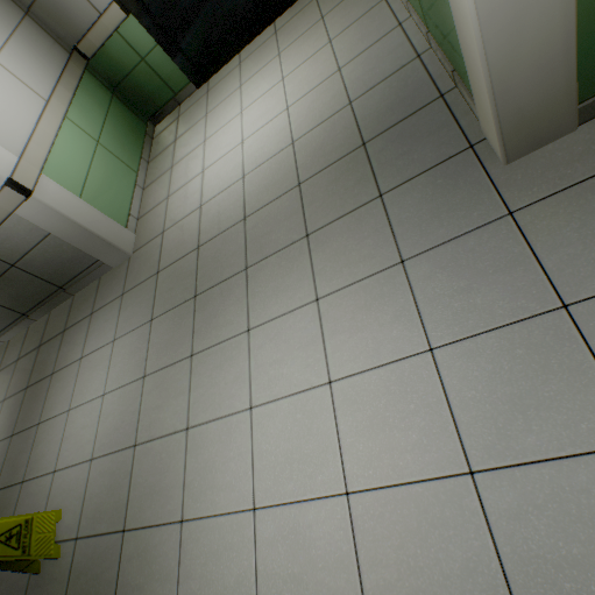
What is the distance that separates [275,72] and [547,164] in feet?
9.38

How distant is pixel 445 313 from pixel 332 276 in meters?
0.68

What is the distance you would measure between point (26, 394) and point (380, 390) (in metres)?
3.86

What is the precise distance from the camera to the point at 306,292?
7.16ft

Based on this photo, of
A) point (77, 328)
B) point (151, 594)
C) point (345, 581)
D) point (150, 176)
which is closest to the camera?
point (345, 581)

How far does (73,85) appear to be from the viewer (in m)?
4.00

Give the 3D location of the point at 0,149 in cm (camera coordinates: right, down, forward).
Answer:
(-241, -119, 298)

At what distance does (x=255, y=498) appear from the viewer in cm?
175

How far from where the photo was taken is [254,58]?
4.16 metres

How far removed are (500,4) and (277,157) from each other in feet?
6.22

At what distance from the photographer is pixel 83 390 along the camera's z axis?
10.2 ft

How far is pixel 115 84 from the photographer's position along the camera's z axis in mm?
4623

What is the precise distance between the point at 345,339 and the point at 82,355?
2.75 meters

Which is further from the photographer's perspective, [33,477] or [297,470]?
[33,477]

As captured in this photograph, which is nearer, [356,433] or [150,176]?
[356,433]

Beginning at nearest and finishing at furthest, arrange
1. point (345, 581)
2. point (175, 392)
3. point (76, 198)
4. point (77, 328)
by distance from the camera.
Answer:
point (345, 581) → point (175, 392) → point (76, 198) → point (77, 328)

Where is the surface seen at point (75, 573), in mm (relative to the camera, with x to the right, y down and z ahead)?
(-1398, 1736, 2193)

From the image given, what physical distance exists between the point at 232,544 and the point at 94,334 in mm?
2511

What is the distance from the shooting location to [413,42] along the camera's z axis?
2.68 m

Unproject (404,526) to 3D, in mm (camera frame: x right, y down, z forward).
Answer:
(399, 863, 1369)

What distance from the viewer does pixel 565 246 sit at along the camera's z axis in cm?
153

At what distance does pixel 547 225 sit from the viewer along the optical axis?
160cm
